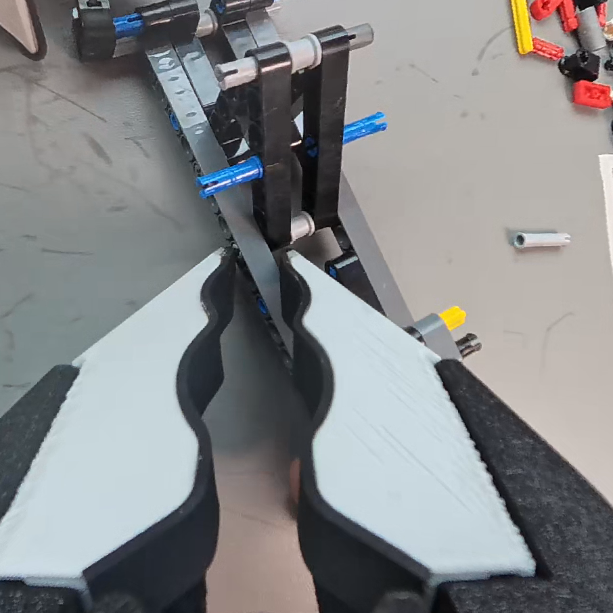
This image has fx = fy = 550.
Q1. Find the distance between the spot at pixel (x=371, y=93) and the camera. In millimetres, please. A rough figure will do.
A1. 184 mm

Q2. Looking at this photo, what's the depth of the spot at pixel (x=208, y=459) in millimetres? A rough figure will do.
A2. 76 mm

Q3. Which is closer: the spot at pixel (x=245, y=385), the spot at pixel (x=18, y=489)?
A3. the spot at pixel (x=18, y=489)

